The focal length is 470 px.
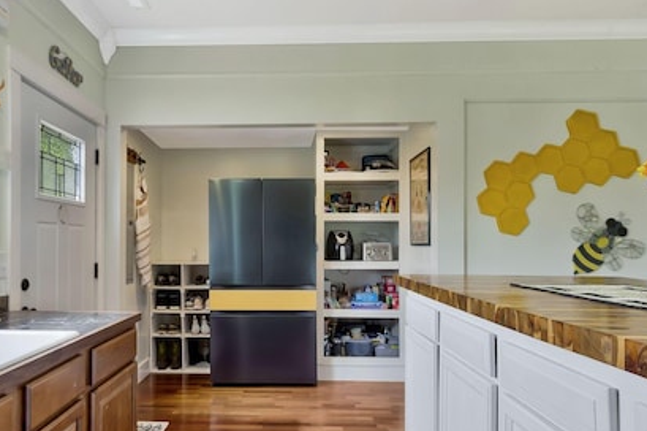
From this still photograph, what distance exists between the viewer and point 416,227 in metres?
3.78

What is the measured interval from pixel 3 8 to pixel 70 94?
0.66 meters

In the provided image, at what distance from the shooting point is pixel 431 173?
345 cm

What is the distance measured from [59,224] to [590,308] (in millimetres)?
2516

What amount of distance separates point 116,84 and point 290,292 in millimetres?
2033

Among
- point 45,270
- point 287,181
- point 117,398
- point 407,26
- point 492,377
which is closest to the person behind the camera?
point 492,377

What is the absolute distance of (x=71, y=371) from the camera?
4.33 feet

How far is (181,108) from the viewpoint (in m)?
3.25

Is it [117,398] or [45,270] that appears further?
[45,270]

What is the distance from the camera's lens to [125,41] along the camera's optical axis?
3216 millimetres

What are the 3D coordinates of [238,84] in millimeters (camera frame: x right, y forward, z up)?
(-602, 3290, 893)

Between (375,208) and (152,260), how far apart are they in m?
2.18

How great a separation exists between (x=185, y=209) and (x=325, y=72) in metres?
2.18

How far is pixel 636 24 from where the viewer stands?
11.3 ft

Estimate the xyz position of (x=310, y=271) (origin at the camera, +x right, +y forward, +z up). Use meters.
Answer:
(-0.12, 3.89, -0.48)

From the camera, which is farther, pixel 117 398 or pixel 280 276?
pixel 280 276

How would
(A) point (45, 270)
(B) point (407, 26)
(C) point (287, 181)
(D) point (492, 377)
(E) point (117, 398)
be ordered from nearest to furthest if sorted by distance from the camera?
(D) point (492, 377), (E) point (117, 398), (A) point (45, 270), (B) point (407, 26), (C) point (287, 181)

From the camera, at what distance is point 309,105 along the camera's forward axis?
3.32 metres

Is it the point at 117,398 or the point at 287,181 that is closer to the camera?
the point at 117,398

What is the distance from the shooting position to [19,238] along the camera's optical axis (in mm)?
2056

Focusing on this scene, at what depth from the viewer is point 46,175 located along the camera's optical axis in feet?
7.87

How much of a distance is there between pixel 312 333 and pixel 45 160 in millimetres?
2351

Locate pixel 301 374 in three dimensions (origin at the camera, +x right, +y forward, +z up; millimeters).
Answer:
(-187, 3741, -1304)
